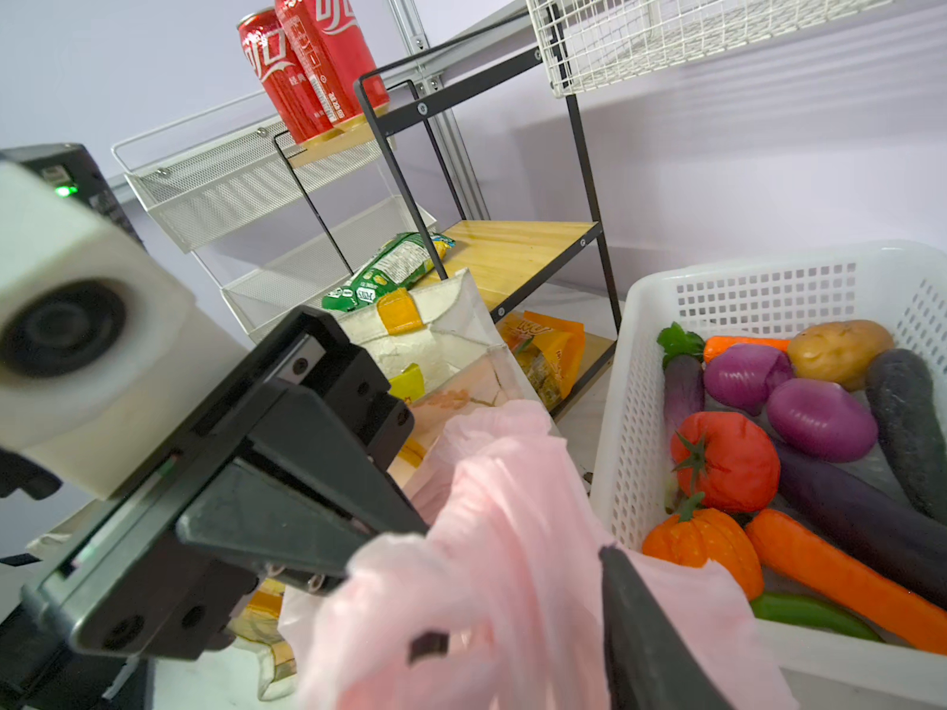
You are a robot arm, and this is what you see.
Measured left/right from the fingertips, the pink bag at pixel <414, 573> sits 19mm left.
